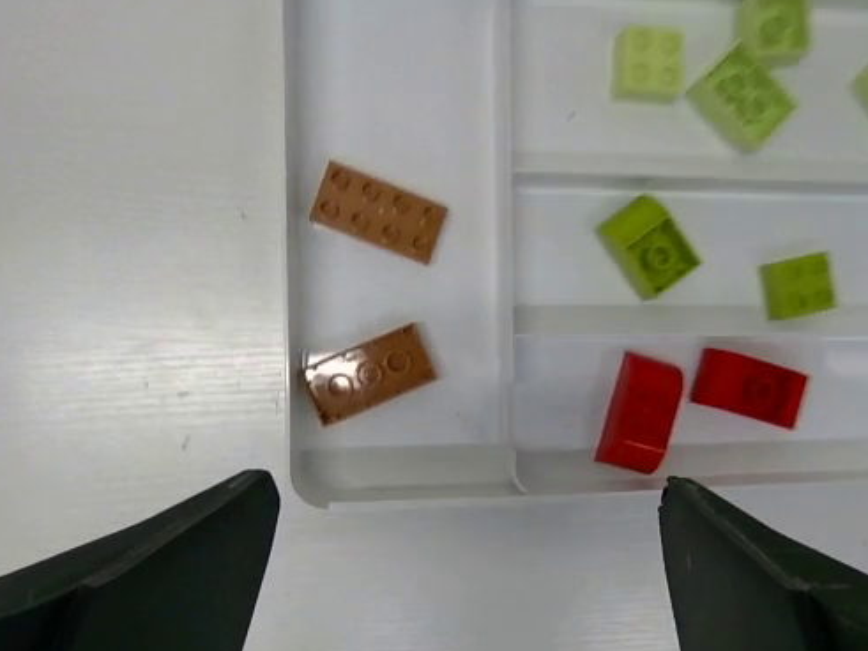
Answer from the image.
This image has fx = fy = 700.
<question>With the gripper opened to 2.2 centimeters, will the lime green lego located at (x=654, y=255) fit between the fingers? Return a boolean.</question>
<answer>False</answer>
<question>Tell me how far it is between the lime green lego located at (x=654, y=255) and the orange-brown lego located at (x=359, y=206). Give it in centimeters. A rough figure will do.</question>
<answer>16 centimeters</answer>
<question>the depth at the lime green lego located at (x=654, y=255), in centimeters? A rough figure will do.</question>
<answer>37 centimeters</answer>
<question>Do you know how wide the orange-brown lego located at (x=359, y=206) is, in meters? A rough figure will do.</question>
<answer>0.03 meters</answer>
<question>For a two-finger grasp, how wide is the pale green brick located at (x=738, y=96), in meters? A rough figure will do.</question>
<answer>0.05 meters</answer>
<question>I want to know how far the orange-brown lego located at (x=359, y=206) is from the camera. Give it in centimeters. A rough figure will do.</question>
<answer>35 centimeters</answer>
